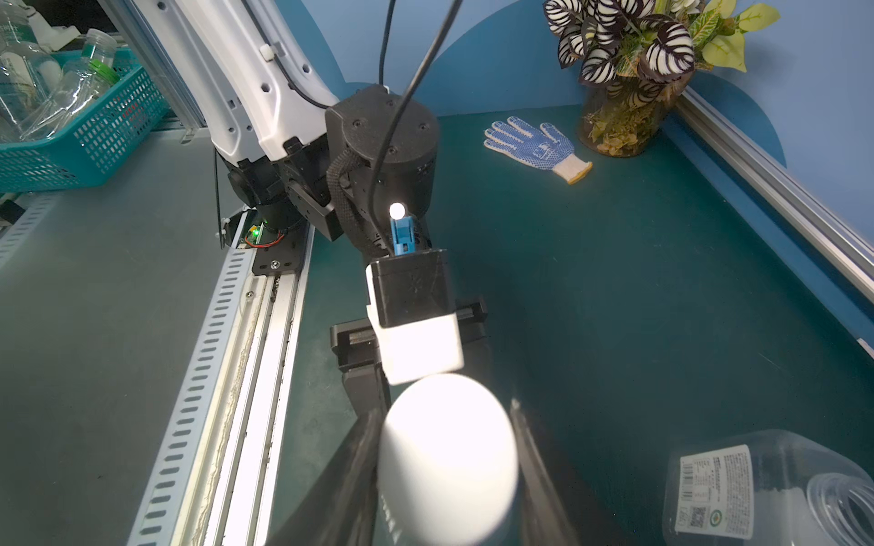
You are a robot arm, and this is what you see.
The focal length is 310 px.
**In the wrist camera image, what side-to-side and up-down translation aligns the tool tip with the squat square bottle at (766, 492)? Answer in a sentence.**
Before approaching the squat square bottle at (766, 492), the arm must first move 21.6 centimeters to the right and 13.8 centimeters down.

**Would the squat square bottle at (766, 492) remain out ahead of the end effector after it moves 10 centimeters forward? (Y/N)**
N.

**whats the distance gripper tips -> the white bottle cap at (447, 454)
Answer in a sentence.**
Measured from the fingertips, the white bottle cap at (447, 454) is 1.2 centimeters away.

